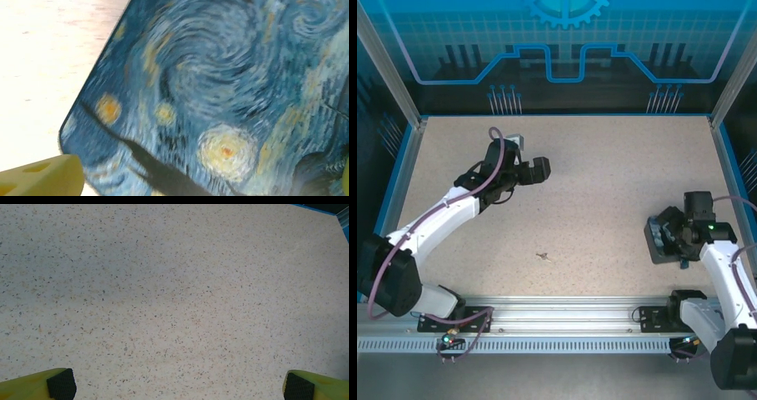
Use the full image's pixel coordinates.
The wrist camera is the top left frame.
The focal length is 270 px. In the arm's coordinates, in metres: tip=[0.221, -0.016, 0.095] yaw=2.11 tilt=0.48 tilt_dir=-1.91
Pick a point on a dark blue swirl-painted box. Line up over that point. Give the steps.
Dark blue swirl-painted box: at (263, 71)
Spot straight below the gripper: (254, 108)
Error right in the picture ≈ 0.014 m
Error up in the picture ≈ 0.031 m
Picture right, in the arm's axes = (cos(yaw), sin(yaw)) = (cos(2.11), sin(2.11)) = (-0.513, 0.858)
Picture up, in the arm's axes = (-sin(yaw), cos(yaw)) = (-0.858, -0.513)
Move = error right × picture right + error up × picture up = 0.014 × (-0.513, 0.858) + 0.031 × (-0.858, -0.513) = (-0.034, -0.004) m
Target = tip + move = (0.221, -0.016) + (-0.034, -0.004) = (0.187, -0.020) m
Length of the move = √((-0.034)² + (-0.004)²) = 0.034 m
Lined up to begin with (within 0.02 m)? 0.034 ≥ 0.02, so no
